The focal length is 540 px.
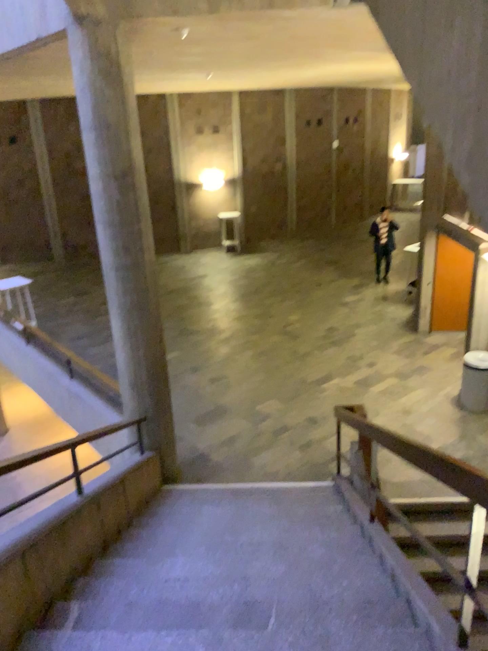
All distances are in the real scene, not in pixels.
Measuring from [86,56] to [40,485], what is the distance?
354 centimetres

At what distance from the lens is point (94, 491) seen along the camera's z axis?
3660 mm

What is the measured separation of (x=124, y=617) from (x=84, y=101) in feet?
13.2

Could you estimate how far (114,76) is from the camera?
482 cm

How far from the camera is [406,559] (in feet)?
10.0

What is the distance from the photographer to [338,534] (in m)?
3.92

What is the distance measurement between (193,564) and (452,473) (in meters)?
1.86

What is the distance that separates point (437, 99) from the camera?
2.87 meters

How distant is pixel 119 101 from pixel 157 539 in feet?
12.3

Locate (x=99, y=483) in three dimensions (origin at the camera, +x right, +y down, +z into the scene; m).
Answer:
(-1.01, 1.16, 3.81)

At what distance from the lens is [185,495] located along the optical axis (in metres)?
4.97

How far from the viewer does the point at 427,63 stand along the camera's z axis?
116 inches

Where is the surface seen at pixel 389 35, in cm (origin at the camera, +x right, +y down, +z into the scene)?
(105, -204, 389)

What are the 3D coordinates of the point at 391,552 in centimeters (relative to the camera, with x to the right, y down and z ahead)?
(91, 144, 333)

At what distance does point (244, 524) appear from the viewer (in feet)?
13.5

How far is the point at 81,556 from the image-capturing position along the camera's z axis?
3393 mm

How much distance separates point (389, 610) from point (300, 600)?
46cm
